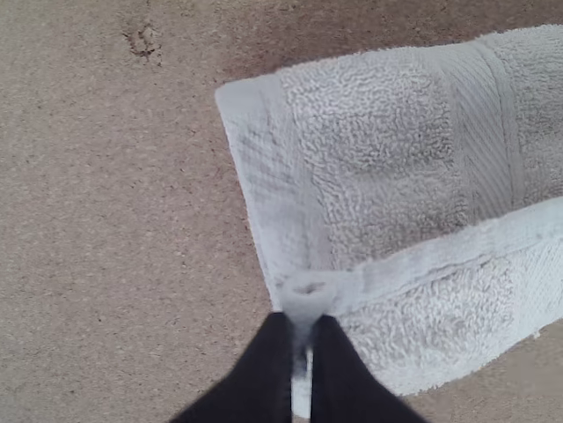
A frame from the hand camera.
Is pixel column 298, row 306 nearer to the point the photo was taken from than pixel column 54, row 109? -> Yep.
